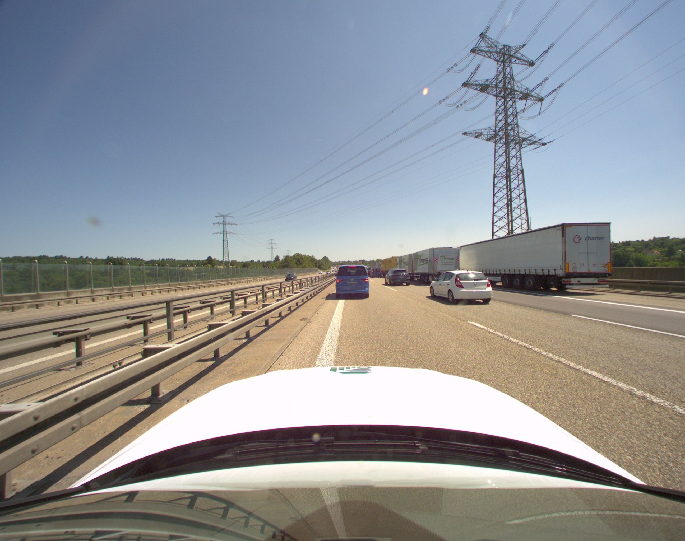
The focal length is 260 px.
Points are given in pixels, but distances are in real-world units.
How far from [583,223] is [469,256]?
12198 millimetres

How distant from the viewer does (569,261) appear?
14095mm

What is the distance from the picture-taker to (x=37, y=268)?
64.1 ft

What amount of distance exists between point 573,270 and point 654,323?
8.34m

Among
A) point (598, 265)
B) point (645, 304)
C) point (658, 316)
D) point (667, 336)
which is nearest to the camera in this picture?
point (667, 336)

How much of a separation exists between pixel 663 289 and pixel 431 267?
14.5 meters

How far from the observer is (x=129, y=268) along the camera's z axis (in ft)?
90.8

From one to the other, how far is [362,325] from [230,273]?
50.2m

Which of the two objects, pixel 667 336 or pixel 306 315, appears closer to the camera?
pixel 667 336

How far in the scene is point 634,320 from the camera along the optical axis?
7.09m

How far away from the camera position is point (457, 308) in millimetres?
10071

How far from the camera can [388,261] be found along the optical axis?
5266 centimetres

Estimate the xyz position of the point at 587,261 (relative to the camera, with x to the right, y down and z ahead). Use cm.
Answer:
(1291, -39, 1380)

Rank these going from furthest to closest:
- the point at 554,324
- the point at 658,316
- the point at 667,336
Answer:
the point at 658,316 > the point at 554,324 > the point at 667,336

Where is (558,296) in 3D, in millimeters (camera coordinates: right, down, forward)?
(11130, 1423, 13520)

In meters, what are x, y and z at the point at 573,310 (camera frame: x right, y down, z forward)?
(7.86, 1.44, 8.92)

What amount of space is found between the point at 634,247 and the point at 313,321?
17.4 m

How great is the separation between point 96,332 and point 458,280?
11535mm

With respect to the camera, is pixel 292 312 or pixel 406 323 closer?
pixel 406 323

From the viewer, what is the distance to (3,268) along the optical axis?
57.7ft

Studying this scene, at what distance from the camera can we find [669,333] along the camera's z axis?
590 cm

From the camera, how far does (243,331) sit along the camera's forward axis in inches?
175

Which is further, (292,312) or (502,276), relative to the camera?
(502,276)
